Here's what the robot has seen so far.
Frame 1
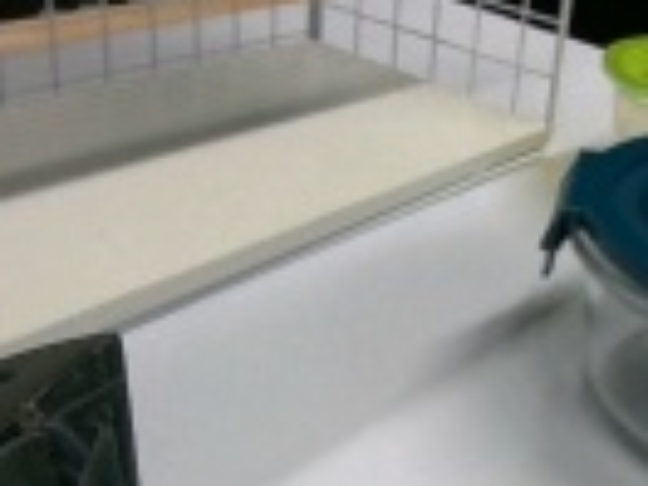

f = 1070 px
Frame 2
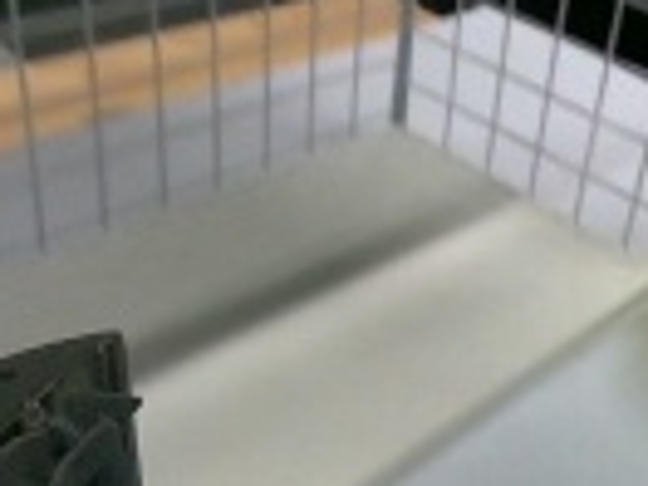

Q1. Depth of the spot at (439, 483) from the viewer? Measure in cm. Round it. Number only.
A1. 34

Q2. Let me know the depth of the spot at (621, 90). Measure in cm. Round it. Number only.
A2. 60

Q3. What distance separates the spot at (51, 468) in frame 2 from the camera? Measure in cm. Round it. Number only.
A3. 8

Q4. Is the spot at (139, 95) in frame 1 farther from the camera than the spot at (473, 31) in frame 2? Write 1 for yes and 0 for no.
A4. 0

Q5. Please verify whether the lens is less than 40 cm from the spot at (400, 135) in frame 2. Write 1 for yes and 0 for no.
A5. 0

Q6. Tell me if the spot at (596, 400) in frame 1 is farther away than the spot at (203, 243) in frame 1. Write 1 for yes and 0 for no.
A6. 0

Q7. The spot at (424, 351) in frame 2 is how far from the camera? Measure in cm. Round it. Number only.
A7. 37

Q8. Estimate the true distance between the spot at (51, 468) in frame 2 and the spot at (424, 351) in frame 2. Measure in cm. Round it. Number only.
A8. 30

